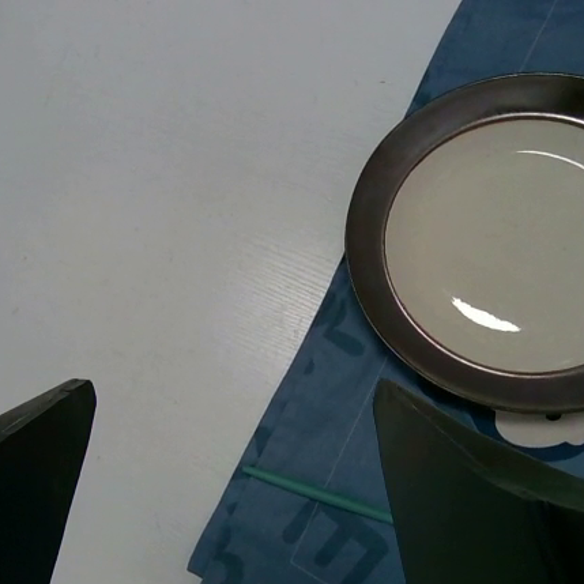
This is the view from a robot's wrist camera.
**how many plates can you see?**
There is one plate, partly cut off at the right edge.

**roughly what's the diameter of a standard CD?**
About 12 cm

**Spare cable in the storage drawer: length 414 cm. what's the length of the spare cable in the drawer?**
414 cm

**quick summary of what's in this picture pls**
A cream plate with a dark rim sits on a blue printed cloth next to a thin green stick, on a white surface, with two dark gripper fingers at the bottom.

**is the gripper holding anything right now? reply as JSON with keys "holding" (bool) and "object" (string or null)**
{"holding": false, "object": null}

**Is the round dark-rimmed plate at (528, 238) positioned less than 100mm from the arm's fingertips? (Y/N)**
N.

